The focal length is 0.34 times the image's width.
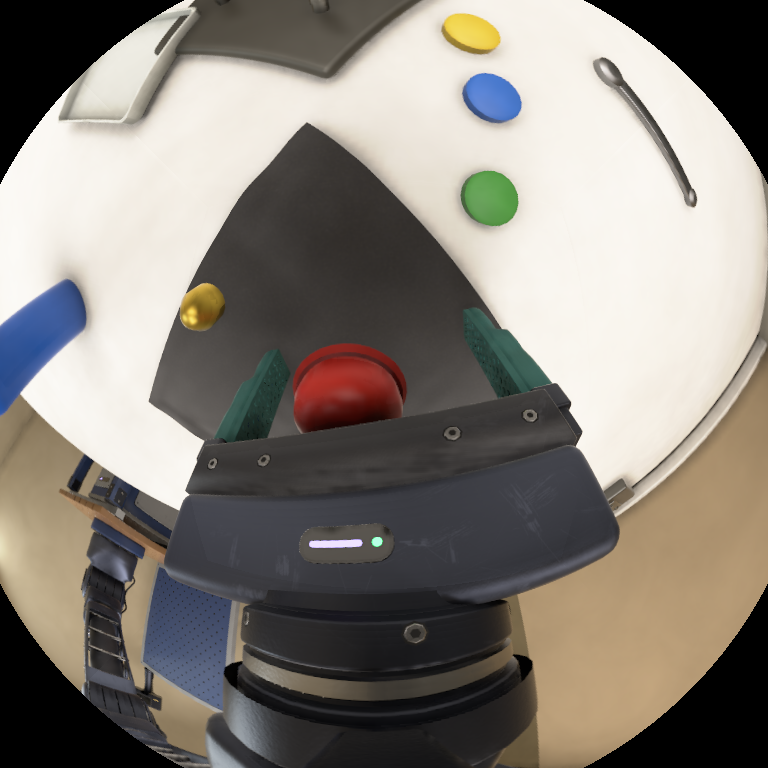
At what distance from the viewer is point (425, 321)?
17.4cm

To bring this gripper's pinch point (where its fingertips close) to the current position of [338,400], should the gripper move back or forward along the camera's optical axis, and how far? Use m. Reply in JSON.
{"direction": "back", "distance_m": 0.061}

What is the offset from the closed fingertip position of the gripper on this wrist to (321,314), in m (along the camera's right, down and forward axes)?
(-0.034, -0.022, 0.016)

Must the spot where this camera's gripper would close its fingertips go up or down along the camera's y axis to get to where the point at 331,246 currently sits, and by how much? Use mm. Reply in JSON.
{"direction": "up", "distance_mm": 54}

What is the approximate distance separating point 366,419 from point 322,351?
0.032m

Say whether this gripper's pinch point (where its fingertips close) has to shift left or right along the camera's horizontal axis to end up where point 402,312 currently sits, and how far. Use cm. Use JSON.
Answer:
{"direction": "right", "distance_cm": 2.0}

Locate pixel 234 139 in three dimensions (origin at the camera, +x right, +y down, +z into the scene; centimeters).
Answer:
(-9.0, -14.8, 8.9)

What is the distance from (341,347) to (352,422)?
29mm

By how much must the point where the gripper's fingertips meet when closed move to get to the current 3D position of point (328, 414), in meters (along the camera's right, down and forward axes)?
(-0.012, 0.036, -0.058)

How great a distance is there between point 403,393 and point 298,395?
0.148 ft

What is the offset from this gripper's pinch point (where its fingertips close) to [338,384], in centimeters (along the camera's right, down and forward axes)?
(-0.8, 2.5, -6.1)

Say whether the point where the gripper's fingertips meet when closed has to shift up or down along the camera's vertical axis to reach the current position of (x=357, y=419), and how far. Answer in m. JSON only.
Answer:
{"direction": "down", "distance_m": 0.038}

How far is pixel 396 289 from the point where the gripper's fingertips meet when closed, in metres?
0.040

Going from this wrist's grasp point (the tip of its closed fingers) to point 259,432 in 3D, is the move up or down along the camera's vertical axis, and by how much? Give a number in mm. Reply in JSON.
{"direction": "down", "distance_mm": 48}

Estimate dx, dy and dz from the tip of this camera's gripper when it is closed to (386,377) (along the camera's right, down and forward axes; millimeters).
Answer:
(9, 22, -51)

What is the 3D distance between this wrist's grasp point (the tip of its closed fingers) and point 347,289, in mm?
39

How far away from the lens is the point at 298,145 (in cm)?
9.5

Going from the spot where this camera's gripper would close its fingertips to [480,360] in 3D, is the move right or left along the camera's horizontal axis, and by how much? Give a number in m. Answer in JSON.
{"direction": "right", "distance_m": 0.057}

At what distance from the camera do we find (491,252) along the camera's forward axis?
0.147m

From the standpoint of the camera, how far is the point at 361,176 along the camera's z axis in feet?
0.358
